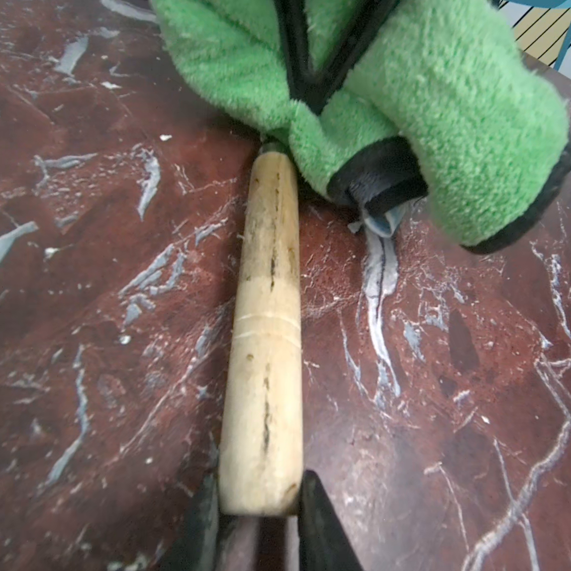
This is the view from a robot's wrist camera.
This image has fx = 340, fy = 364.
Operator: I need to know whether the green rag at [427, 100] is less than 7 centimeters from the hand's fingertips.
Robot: No.
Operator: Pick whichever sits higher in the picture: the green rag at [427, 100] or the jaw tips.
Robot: The green rag at [427, 100].
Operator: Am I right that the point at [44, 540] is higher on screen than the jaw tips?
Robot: No.
